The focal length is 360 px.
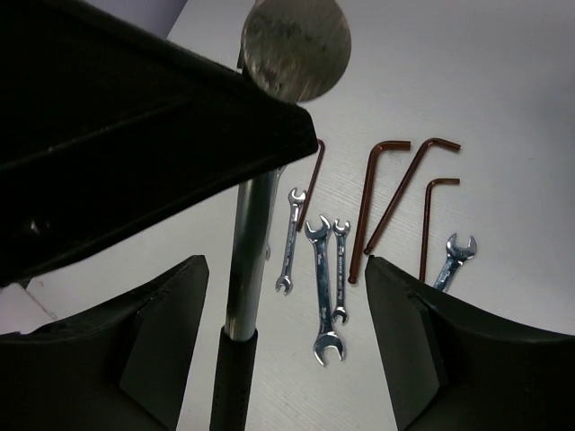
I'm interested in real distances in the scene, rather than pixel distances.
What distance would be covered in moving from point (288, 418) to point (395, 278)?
34.9cm

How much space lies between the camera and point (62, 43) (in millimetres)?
73

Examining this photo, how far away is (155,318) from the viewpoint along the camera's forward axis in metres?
0.09

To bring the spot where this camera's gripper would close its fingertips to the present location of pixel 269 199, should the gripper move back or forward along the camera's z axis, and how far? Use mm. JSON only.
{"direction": "back", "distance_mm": 38}

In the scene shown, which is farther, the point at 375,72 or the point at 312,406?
the point at 375,72

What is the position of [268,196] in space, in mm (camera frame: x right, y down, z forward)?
(-5, -6, 110)

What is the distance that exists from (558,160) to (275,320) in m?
0.35

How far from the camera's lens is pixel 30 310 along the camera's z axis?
581 millimetres

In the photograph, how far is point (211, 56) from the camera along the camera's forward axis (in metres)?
0.59

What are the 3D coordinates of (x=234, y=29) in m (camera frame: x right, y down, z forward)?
(-0.084, -0.309, 0.586)

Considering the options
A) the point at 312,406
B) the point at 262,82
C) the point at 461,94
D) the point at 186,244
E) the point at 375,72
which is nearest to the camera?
the point at 262,82

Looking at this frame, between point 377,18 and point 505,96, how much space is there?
8.08 inches

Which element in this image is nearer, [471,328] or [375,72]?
[471,328]

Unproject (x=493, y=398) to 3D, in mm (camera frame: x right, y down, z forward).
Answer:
(35, 31, 59)

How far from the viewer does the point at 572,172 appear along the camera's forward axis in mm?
350

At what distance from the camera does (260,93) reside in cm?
8.7

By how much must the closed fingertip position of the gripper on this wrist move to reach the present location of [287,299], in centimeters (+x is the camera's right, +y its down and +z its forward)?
(0.3, 8.2, 27.9)

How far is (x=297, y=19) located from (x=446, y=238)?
1.200 ft

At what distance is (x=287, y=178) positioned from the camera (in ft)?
1.55

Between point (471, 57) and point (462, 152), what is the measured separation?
4.90 inches

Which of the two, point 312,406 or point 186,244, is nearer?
point 312,406

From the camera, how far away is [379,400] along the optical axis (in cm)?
36.2

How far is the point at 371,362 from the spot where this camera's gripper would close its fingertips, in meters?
0.28

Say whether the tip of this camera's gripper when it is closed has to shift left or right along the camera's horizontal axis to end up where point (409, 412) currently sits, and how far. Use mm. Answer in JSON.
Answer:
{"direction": "right", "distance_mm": 34}

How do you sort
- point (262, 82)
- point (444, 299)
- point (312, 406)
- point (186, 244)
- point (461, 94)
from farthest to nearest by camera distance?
point (186, 244), point (461, 94), point (312, 406), point (444, 299), point (262, 82)

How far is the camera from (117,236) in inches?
3.41

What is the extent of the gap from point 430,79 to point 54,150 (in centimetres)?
45.0
